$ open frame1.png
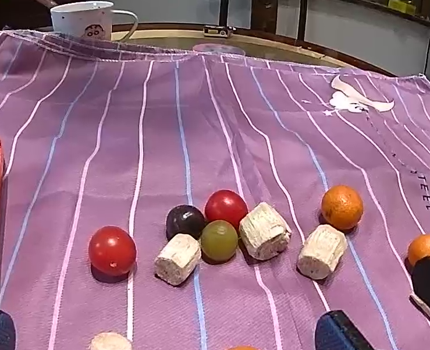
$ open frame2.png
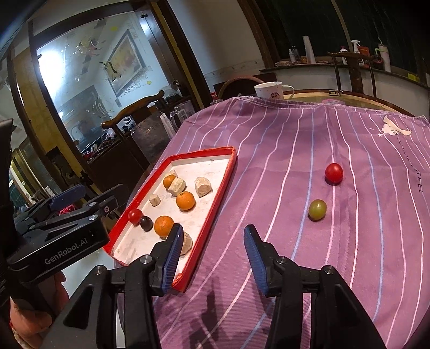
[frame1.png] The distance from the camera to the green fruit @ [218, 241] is 23 centimeters.
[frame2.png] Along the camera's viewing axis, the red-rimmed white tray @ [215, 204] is 25 centimeters out.
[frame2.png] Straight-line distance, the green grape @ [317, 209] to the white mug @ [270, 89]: 45 centimeters.
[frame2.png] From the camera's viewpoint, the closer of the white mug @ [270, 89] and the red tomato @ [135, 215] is the red tomato.
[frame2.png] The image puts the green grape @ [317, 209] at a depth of 18 centimeters.
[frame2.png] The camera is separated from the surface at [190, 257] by 19 centimeters.
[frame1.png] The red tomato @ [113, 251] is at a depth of 21 centimeters.
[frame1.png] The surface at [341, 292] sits 23 centimeters from the camera.
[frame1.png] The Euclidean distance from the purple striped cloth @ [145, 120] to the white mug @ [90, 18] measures 23 centimeters.
